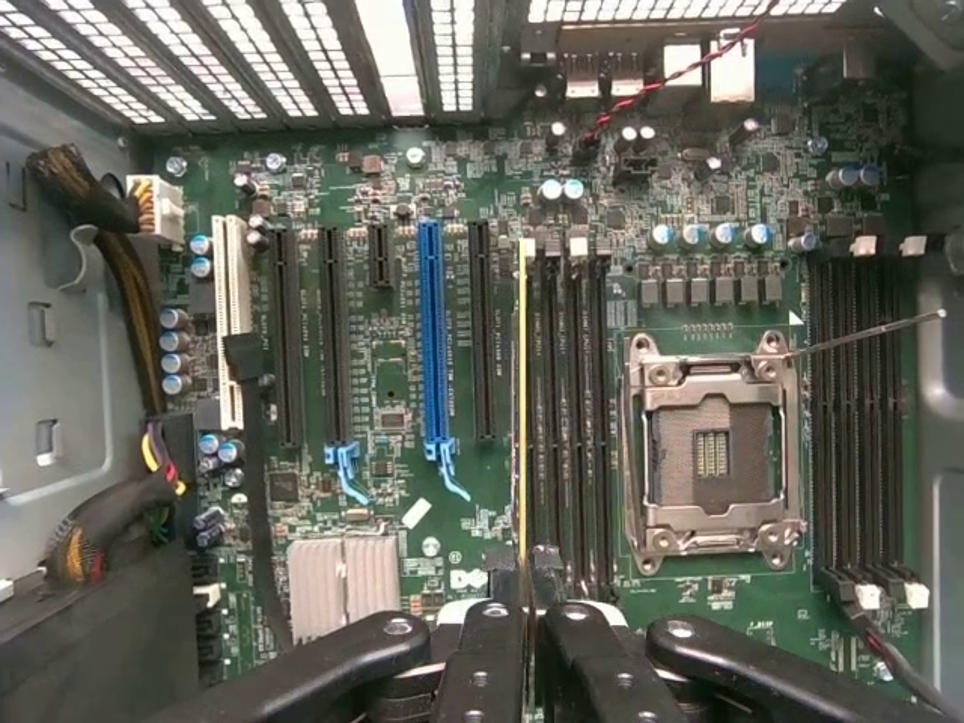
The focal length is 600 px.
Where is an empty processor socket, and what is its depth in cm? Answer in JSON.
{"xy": [713, 451], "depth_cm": 25.0}
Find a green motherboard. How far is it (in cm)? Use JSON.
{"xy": [377, 497], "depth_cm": 25.1}
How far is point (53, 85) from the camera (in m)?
0.195
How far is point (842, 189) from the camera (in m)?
0.247
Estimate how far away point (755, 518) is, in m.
0.249
